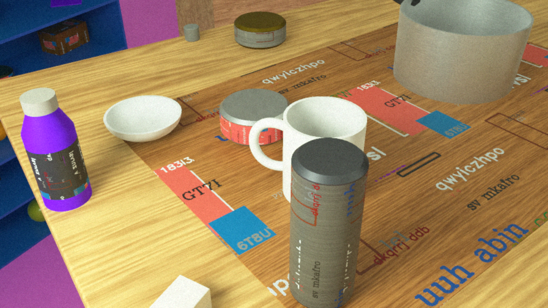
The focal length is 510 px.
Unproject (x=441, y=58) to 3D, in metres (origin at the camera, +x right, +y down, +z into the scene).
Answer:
(0.211, -0.120, 0.648)

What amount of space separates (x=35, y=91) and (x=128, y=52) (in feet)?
1.200

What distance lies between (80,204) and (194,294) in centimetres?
18.7

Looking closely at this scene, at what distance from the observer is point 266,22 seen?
0.823m

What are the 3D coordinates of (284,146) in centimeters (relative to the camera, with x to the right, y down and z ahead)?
(1.0, -0.7, 49.3)

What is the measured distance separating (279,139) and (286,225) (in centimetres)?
13.9

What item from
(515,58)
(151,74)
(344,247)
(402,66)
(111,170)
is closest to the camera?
(344,247)

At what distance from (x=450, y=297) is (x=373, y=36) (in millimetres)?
542

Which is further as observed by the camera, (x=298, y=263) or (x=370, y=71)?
(x=370, y=71)

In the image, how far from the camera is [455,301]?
1.364ft

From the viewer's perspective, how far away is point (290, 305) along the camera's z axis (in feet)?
1.350

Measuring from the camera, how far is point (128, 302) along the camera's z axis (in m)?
0.417

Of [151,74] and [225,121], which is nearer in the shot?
[225,121]

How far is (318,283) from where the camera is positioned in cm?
38.5

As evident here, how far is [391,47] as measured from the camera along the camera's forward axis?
823mm

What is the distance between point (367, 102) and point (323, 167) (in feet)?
1.185

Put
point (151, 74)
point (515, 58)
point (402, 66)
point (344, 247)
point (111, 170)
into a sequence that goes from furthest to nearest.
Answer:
1. point (151, 74)
2. point (402, 66)
3. point (515, 58)
4. point (111, 170)
5. point (344, 247)

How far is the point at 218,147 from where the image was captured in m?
0.595

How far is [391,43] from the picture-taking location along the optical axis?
0.838 m

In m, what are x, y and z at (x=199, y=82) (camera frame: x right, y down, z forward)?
(-0.105, -0.101, 0.731)

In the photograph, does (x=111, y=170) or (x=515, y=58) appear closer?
(x=111, y=170)

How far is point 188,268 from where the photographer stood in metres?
0.446

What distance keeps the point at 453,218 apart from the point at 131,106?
1.311ft
